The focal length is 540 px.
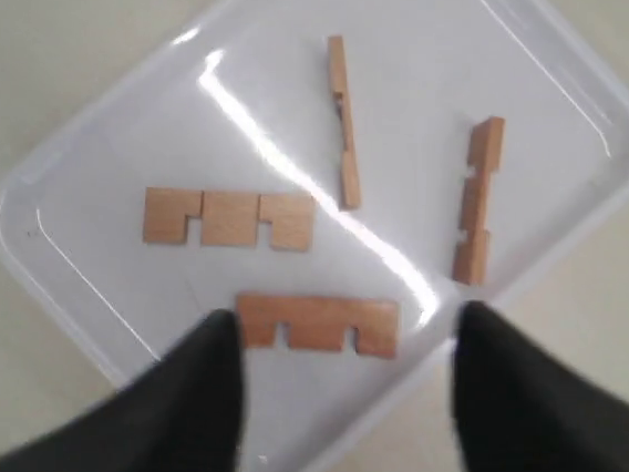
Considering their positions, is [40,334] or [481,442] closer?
[481,442]

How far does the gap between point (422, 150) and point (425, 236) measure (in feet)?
0.13

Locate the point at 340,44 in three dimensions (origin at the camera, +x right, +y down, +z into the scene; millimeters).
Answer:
(11, -84, 237)

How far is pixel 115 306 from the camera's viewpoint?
0.25 m

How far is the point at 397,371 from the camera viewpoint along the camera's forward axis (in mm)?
253

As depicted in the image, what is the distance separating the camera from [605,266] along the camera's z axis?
25.9 cm

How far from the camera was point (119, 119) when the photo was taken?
24.8 centimetres

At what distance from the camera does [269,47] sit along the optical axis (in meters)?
0.25

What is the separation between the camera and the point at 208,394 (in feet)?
0.30

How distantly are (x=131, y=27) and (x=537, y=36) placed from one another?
0.19 m

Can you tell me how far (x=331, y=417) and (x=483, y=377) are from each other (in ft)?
0.56

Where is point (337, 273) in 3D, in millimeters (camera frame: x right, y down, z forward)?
(11, 17, 254)

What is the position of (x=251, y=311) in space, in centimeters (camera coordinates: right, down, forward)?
(-2.8, 3.4, 24.8)

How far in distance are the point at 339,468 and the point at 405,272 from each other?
95 mm

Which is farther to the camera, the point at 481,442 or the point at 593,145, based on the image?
the point at 593,145

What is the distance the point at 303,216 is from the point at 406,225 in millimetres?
49

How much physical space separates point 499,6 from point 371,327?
0.16 meters

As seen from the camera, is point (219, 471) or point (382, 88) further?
point (382, 88)

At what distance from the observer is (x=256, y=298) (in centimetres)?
24.8

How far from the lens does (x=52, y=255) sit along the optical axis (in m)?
0.24

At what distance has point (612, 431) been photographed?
0.219 ft
